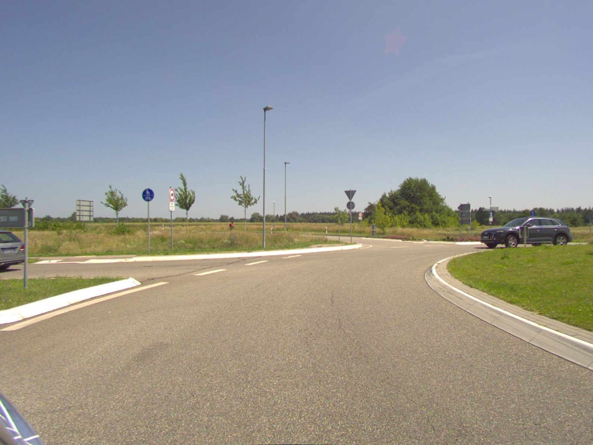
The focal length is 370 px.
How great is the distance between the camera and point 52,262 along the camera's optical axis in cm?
1625

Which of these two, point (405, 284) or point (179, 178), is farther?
point (179, 178)

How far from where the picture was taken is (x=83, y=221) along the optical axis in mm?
56573

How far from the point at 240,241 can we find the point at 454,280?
16104mm

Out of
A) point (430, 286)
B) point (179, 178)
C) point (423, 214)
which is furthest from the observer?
point (423, 214)

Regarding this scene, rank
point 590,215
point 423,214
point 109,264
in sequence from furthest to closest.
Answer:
point 423,214 → point 590,215 → point 109,264

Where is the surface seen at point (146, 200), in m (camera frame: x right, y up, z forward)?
(-6.90, 0.99, 17.01)

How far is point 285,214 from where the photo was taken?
133ft

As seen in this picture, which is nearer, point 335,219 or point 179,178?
point 179,178

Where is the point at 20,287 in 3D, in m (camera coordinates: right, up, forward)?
(-5.79, -1.32, 7.74)

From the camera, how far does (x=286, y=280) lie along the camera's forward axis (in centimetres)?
945

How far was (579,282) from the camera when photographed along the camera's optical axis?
681 cm

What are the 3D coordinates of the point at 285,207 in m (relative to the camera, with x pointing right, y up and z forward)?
(-1.25, 1.62, 40.54)

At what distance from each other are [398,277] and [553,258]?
4.27 m

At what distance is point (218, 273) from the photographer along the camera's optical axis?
10992mm

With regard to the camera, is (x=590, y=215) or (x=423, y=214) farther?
(x=423, y=214)

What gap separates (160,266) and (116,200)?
141ft

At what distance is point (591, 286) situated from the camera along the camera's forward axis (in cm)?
649

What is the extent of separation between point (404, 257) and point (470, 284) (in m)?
8.56

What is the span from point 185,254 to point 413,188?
65.1 m

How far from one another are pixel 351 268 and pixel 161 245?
14655 millimetres

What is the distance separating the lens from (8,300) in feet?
21.9

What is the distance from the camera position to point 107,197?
49.1m
